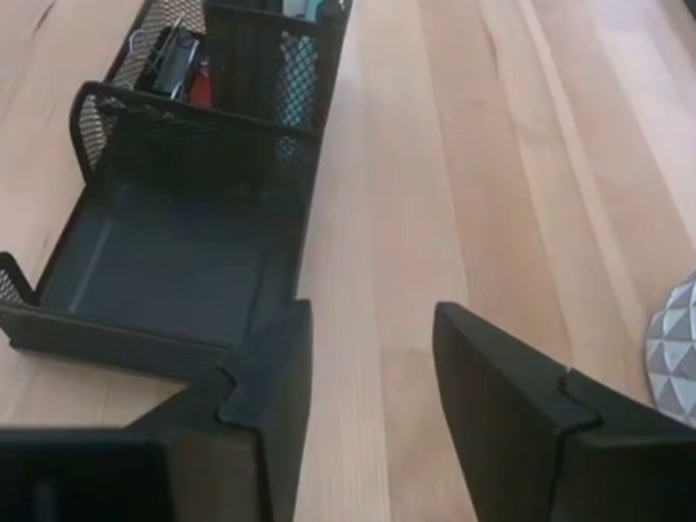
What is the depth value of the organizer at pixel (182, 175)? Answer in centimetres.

25.0 cm

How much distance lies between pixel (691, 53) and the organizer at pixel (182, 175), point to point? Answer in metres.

0.398 m

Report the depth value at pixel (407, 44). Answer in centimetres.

34.5 cm

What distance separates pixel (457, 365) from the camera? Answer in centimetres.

9.0 cm

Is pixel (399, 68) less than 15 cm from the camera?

nope

